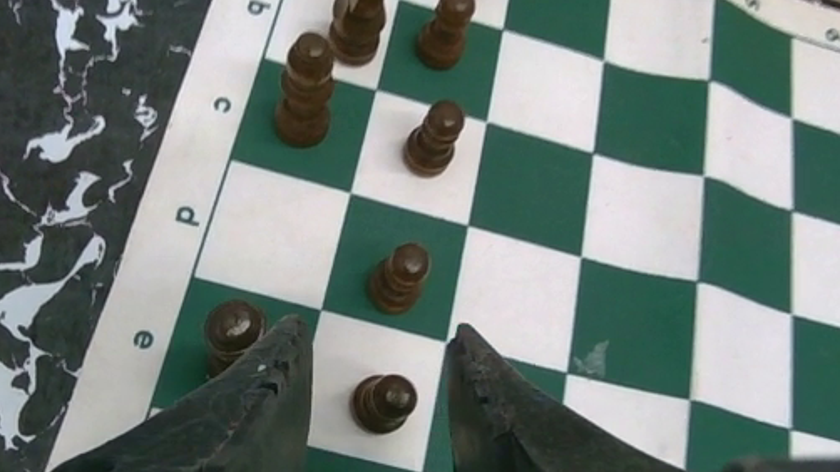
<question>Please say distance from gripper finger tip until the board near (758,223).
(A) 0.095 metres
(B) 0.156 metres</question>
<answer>B</answer>
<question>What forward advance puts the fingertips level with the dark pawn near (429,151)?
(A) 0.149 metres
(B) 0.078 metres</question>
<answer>B</answer>
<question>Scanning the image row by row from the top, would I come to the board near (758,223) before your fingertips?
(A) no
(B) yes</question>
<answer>B</answer>
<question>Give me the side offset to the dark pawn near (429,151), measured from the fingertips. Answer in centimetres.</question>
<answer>Right by 1.4 centimetres</answer>
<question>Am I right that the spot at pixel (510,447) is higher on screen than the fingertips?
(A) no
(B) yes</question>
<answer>A</answer>
